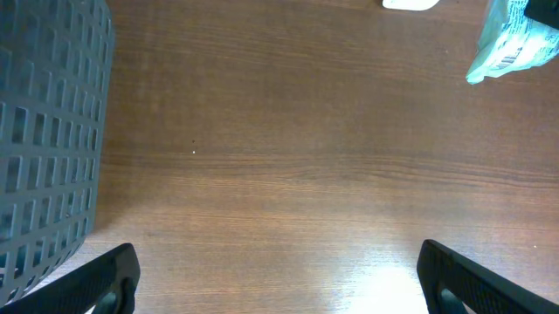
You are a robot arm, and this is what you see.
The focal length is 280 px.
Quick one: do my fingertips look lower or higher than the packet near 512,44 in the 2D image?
Lower.

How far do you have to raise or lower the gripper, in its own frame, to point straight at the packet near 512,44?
5.4 centimeters up.

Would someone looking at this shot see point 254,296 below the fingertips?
Yes.

